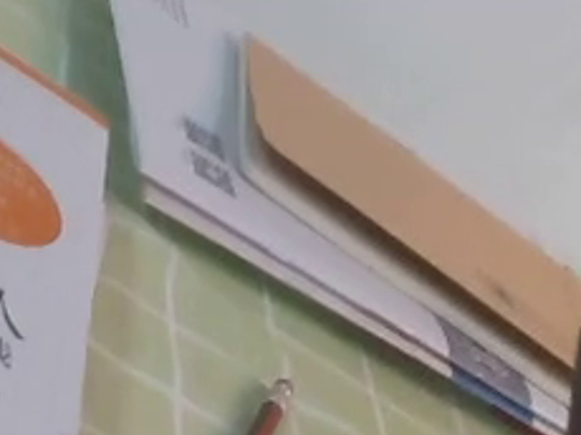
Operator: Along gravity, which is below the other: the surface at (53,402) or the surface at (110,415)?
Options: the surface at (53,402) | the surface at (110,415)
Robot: the surface at (110,415)
